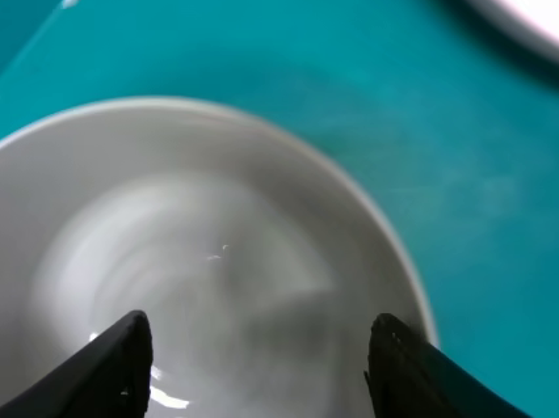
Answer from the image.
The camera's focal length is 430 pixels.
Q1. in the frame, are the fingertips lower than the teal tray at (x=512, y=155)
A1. Yes.

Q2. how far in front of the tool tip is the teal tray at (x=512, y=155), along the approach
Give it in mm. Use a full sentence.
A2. The approach depth from the fingertips to the teal tray at (x=512, y=155) is about 56 mm.

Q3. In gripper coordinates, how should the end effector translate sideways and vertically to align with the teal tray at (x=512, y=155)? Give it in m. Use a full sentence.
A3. To center the teal tray at (x=512, y=155) on the tool axis, the gripper moves 0.081 m to the right and 0.022 m up.

